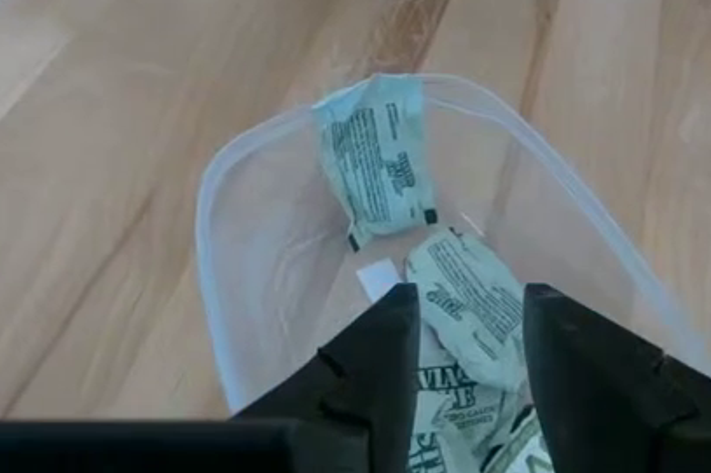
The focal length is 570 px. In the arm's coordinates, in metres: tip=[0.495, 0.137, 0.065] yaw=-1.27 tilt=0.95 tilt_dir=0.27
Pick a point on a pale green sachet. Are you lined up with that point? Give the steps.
Pale green sachet: at (369, 116)
Where the gripper would land, going straight down: (446, 391)
Offset right in the picture: about -0.023 m
Offset up in the picture: about 0.066 m
Picture right, in the arm's axes = (cos(yaw), sin(yaw)) = (cos(-1.27), sin(-1.27)) = (0.296, -0.955)
Picture up, in the arm's axes = (-sin(yaw), cos(yaw)) = (0.955, 0.296)
Move = offset right * picture right + offset up * picture up = -0.023 * (0.296, -0.955) + 0.066 * (0.955, 0.296) = (0.056, 0.042) m
New position = tip + move = (0.495, 0.137) + (0.056, 0.042) = (0.551, 0.179) m
Length of the move = sqrt(0.056^2 + 0.042^2) = 0.070 m
Lined up (within 0.02 m)? 0.070 >= 0.02, so no
